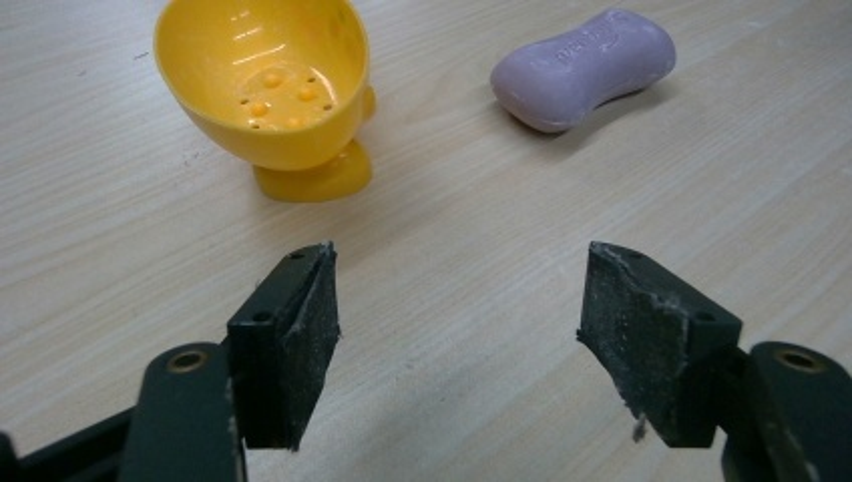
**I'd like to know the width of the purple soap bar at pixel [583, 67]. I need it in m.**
0.038 m.

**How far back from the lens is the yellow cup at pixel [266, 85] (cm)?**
19.1 cm.

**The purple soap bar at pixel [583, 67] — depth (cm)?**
19.1 cm.

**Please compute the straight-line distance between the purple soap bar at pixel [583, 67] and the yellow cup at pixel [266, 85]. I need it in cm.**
14.0 cm.

